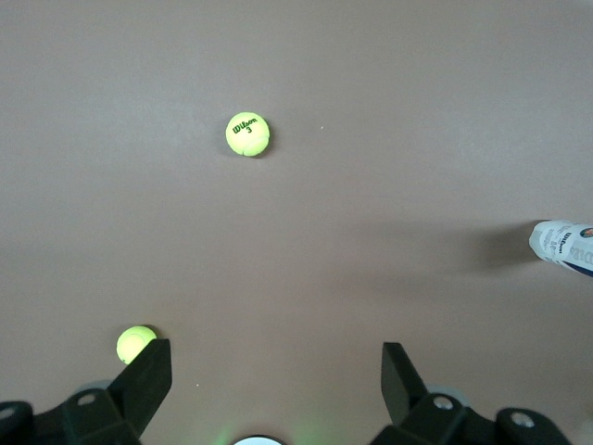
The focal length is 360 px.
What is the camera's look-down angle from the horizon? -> 82 degrees
